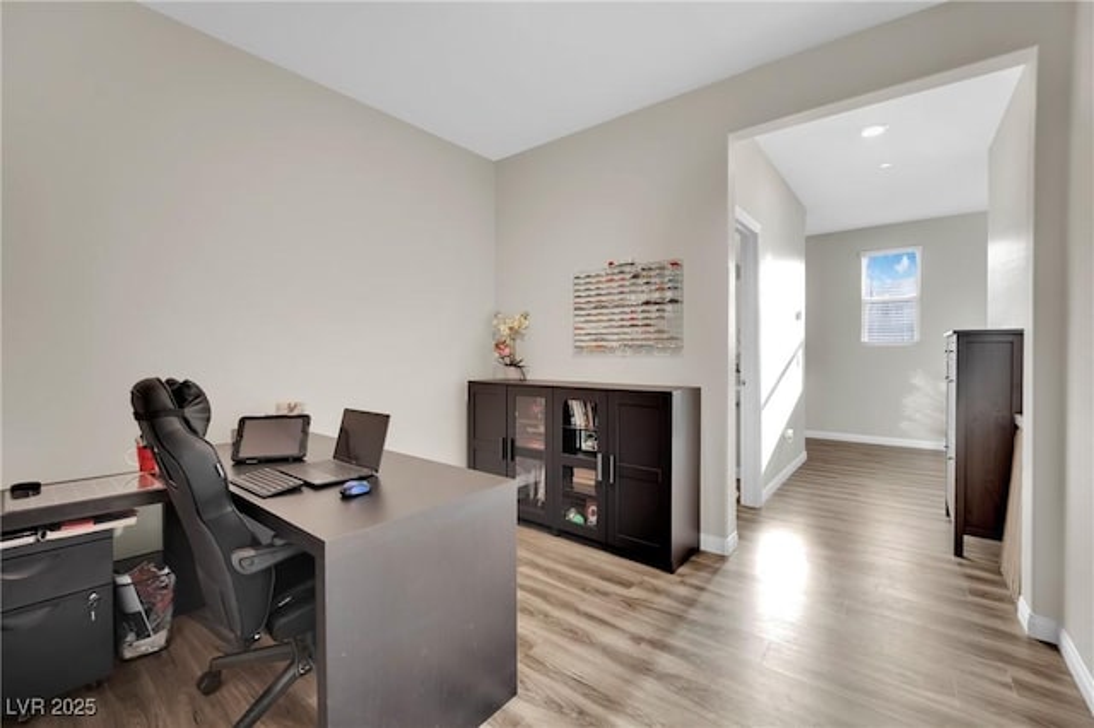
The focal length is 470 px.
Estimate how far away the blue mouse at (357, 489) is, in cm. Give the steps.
Edges: (339, 491), (371, 485)
True size ≈ 10.4 cm
Size in the image = √((371 − 339)² + (491 − 485)²) = 33 px
Distance from the camera = focal length × true size / size in the image = 470 × 10.4 / 33 = 148.1 cm
